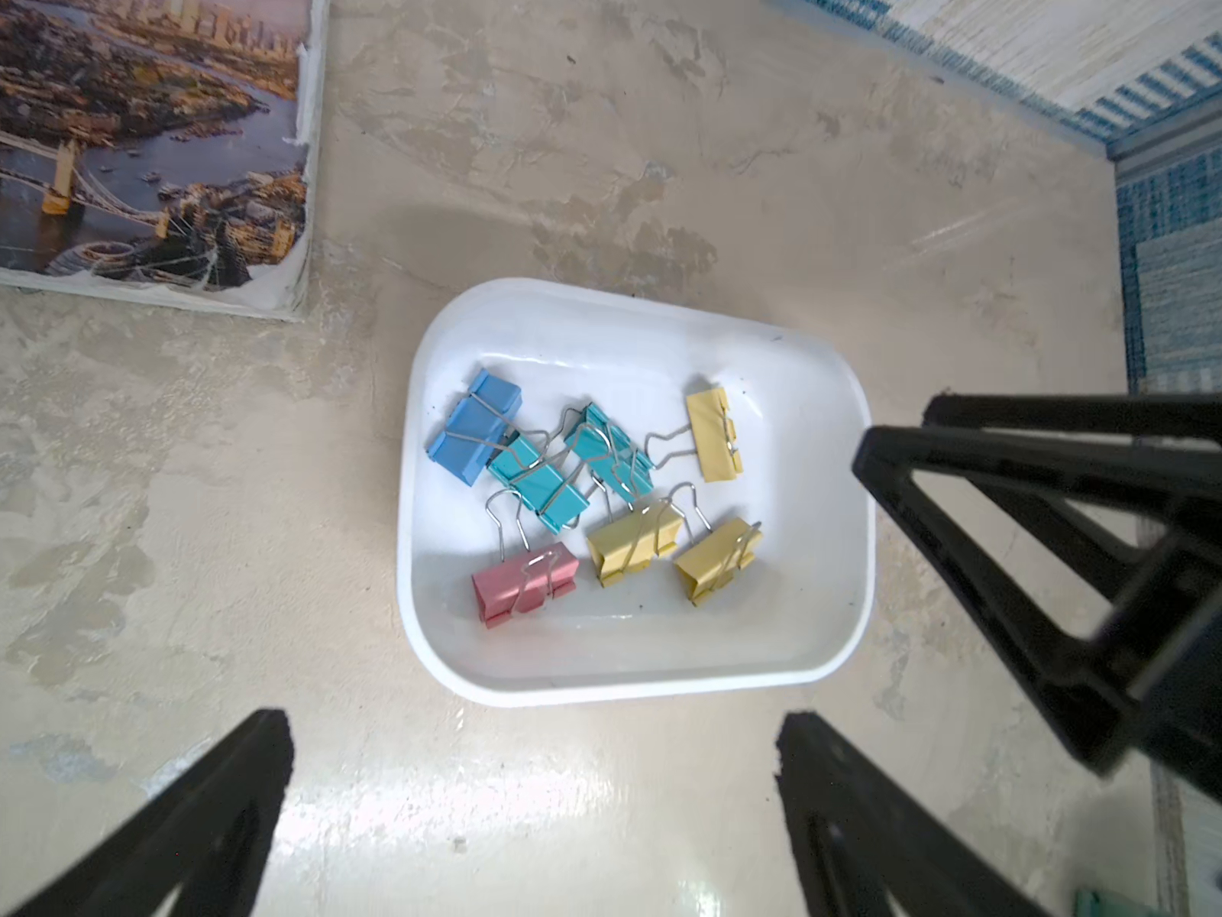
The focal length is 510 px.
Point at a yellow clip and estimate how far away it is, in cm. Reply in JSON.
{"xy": [709, 565], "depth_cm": 28.9}
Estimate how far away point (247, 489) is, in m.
0.23
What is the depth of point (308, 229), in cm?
23.1
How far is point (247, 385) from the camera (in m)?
0.23
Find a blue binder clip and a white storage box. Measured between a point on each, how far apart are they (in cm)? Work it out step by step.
Blue binder clip: pixel (480, 422), depth ≈ 25.2 cm
White storage box: pixel (581, 345), depth ≈ 27.0 cm
Offset in the image plane ≈ 6.4 cm
Depth offset = 27.0 - 25.2 = 1.8 cm
Total distance = √(offset in the image plane² + depth offset²) = √(6.4² + 1.8²) = 6.6 cm
